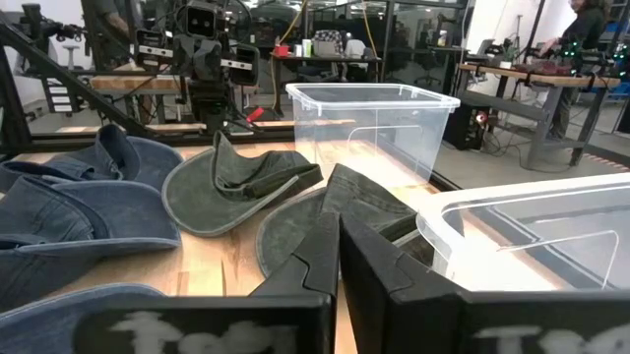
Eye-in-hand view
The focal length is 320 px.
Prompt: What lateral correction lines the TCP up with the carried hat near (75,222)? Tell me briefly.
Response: For the carried hat near (75,222): 29.5 cm to the left.

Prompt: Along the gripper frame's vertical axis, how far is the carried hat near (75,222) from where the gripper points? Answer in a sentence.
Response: In the gripper's own frame, the vertical correction needed to align with the carried hat near (75,222) is 12.9 cm down.

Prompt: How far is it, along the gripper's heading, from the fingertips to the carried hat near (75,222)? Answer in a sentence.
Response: The carried hat near (75,222) is 23.7 cm ahead.

